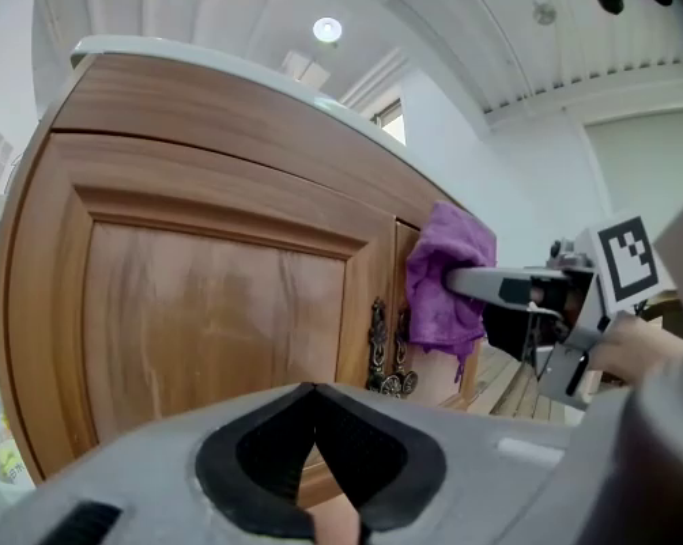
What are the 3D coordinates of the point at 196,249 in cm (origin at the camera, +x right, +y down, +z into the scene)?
(-8.3, -1.4, 10.1)

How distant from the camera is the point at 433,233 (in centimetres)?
17.1

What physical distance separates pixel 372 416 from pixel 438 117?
12.664 ft

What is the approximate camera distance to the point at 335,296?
0.516ft

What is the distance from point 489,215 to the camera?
2137 mm

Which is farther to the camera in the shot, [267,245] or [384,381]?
[384,381]

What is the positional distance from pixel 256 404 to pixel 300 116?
0.19 metres

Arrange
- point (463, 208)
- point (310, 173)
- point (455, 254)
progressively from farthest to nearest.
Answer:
point (463, 208)
point (455, 254)
point (310, 173)

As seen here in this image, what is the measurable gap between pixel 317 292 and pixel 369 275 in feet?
0.16

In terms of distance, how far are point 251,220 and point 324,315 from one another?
0.277 ft

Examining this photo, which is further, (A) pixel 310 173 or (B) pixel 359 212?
(B) pixel 359 212

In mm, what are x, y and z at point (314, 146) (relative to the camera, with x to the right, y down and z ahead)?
(-18, -98, 146)

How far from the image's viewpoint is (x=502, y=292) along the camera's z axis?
0.481ft

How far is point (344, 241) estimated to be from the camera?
0.16 meters

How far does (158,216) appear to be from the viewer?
8.6cm

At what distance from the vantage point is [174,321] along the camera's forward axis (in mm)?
90

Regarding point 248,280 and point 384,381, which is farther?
point 384,381

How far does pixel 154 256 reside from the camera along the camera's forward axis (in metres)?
0.09

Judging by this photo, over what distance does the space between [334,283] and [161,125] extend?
15.9cm

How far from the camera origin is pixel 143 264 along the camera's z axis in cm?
8.2

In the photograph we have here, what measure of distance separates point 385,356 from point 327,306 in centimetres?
7.5

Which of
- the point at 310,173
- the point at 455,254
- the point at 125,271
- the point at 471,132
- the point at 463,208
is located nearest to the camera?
the point at 125,271

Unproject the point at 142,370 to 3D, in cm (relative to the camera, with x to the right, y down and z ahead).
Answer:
(-10.8, 5.3, 7.5)
